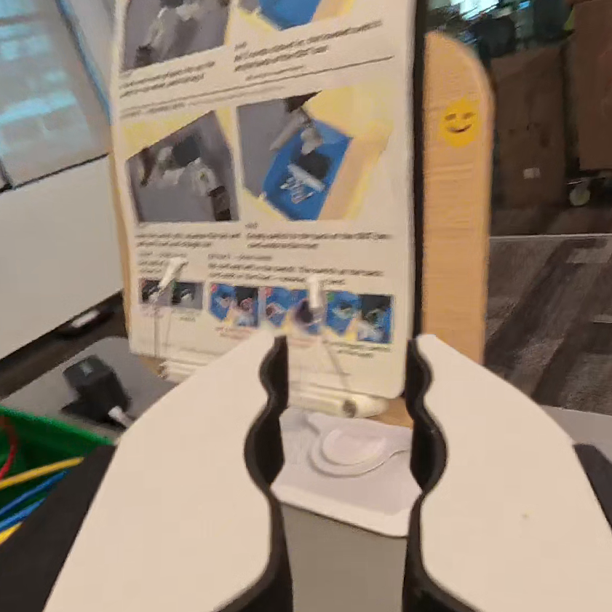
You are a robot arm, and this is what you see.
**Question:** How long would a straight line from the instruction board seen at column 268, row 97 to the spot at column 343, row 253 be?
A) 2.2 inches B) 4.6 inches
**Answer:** B)

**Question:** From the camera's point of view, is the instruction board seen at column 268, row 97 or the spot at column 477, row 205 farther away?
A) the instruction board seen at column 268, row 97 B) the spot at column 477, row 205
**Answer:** A)

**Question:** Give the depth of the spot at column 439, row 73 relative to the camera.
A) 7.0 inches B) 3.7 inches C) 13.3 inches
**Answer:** C)

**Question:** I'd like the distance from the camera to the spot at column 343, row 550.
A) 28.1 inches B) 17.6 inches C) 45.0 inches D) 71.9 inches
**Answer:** B)

